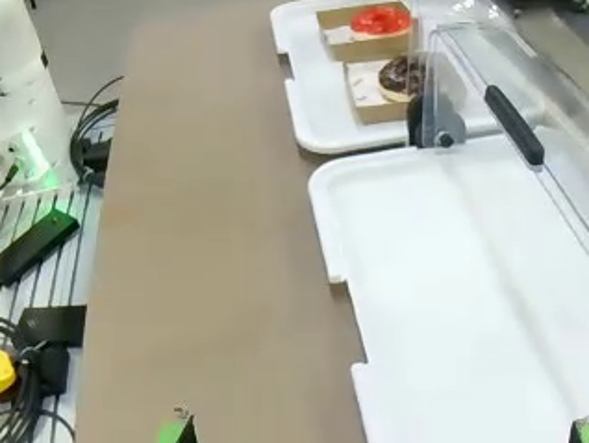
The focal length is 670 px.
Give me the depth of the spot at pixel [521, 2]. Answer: 310.5 cm
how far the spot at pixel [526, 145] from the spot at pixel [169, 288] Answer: 37.9 cm
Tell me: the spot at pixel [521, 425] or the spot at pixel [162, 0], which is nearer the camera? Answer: the spot at pixel [521, 425]
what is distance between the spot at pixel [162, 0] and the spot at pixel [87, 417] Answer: 338.8 cm
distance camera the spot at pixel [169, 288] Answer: 65.6 cm
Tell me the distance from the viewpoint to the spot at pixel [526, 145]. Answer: 42.6 cm
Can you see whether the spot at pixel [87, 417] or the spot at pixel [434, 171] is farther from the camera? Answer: the spot at pixel [434, 171]
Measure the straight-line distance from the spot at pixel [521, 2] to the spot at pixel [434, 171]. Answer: 278.1 cm
